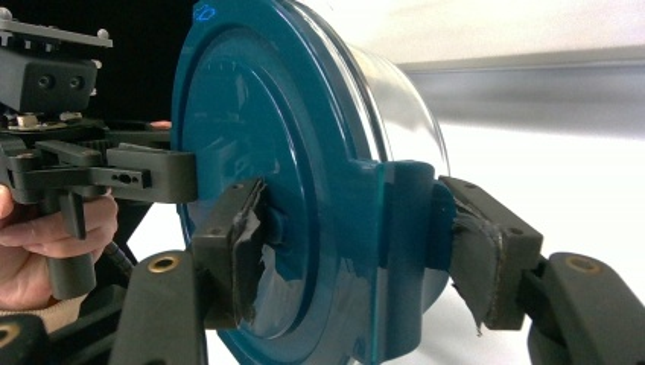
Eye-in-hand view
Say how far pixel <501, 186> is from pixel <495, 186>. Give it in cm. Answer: 0.3 centimeters
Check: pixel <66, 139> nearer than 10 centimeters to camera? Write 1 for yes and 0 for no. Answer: 0
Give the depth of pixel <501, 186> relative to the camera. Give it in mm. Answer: 188 millimeters
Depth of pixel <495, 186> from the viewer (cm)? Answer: 19.0 centimeters
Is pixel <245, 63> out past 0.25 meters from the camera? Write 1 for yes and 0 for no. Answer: 0
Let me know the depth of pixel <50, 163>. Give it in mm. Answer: 159 millimeters
